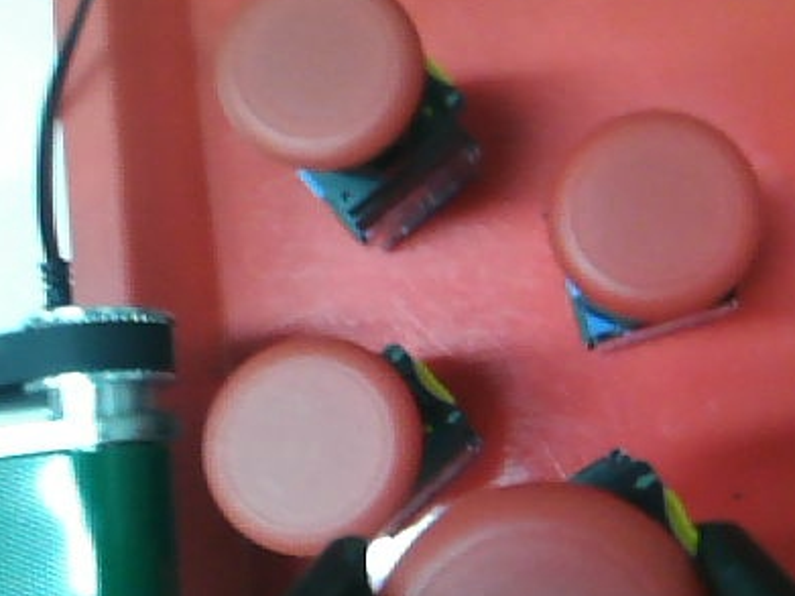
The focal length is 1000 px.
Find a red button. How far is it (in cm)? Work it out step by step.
Location: (322, 60)
Opposite edges: (255, 140), (394, 0)
Size in the image = √((394 − 255)² + (140 − 0)²) = 197 px
True size ≈ 3.7 cm
Distance = focal length × true size / size in the image = 1000 × 3.7 / 197 = 18.8 cm
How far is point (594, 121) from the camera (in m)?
0.26
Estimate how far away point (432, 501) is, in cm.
24.8
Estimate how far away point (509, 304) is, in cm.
25.5
